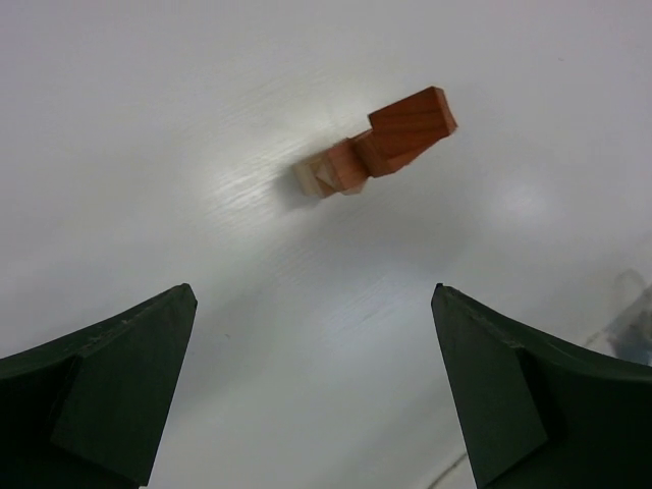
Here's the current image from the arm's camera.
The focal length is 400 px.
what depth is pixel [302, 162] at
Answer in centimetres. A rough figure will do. 33 centimetres
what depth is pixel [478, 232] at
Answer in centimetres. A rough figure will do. 42 centimetres
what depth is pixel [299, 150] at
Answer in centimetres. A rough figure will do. 35 centimetres
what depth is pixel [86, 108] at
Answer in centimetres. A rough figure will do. 29 centimetres
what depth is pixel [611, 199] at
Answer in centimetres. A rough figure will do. 48 centimetres
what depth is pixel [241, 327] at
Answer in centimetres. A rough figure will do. 34 centimetres
